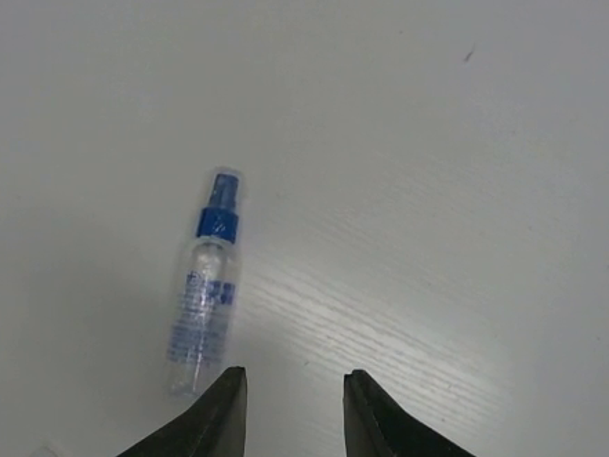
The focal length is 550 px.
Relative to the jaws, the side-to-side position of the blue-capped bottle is 4.9 cm left.
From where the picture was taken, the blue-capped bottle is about 29.5 cm away.
